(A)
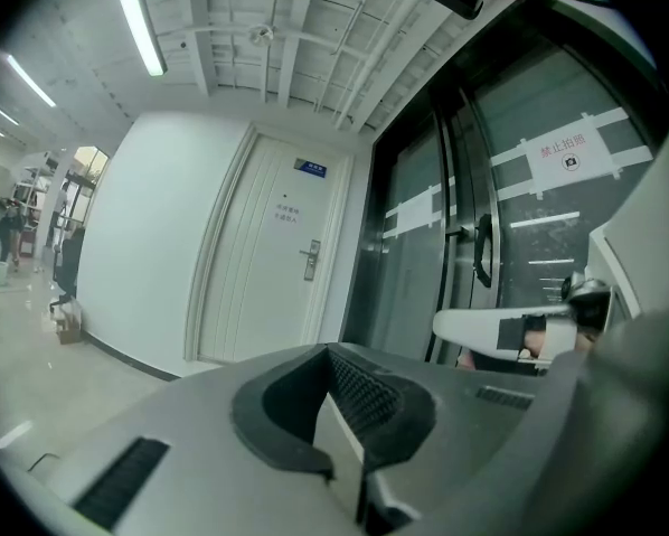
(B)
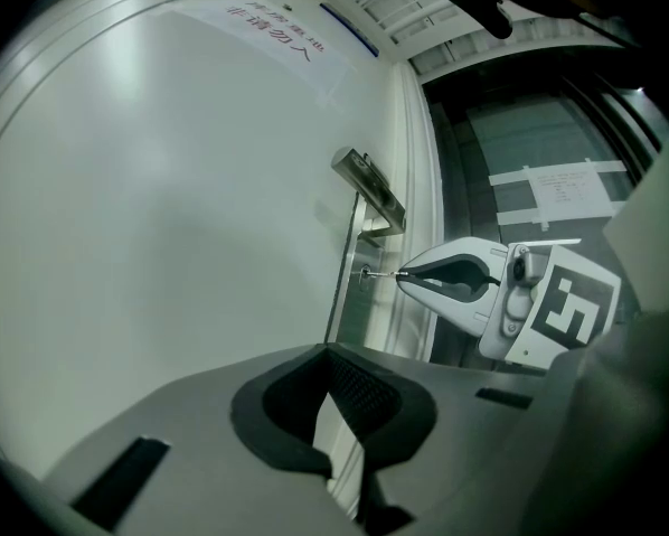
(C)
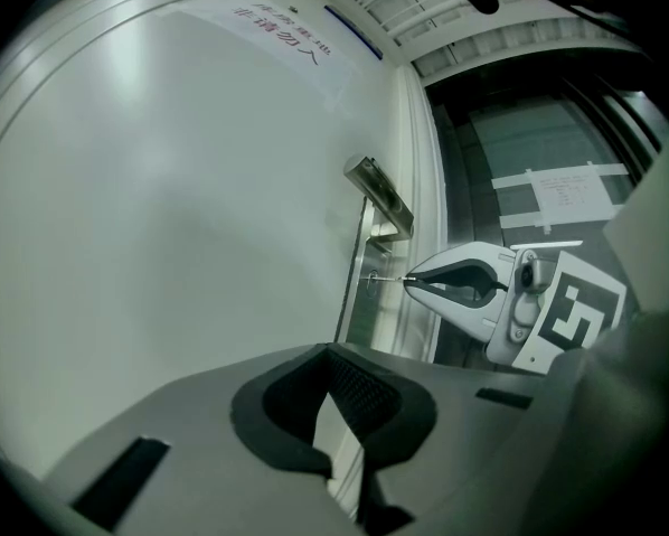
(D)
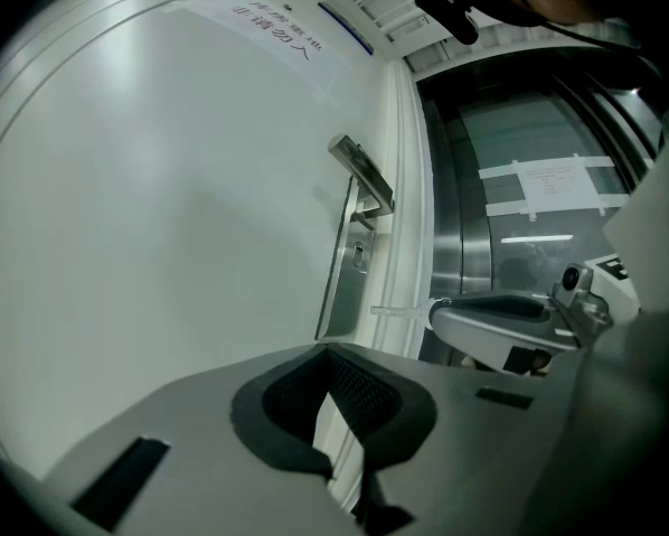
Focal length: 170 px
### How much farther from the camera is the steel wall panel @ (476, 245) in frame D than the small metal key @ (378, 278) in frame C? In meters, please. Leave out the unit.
0.26

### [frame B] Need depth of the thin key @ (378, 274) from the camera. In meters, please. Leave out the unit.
0.24

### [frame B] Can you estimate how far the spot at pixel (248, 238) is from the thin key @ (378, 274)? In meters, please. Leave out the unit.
0.17

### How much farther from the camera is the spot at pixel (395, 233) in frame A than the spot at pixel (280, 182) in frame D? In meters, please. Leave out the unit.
1.05

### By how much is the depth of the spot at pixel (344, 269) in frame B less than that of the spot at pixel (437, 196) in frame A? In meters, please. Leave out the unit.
0.64

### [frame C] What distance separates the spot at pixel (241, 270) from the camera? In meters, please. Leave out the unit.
0.13

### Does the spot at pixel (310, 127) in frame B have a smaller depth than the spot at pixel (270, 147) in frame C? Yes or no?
No.

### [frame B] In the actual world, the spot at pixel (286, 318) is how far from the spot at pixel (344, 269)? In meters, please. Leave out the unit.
0.09

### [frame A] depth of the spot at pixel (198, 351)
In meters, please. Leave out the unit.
1.06

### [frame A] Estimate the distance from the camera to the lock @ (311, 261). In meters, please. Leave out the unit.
1.38

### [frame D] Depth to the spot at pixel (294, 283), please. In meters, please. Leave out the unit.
0.19

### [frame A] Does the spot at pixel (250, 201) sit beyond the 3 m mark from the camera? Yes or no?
No.

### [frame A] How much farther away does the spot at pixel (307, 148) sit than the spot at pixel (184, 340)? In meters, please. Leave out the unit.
0.38

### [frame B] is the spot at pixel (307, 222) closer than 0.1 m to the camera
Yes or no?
No.

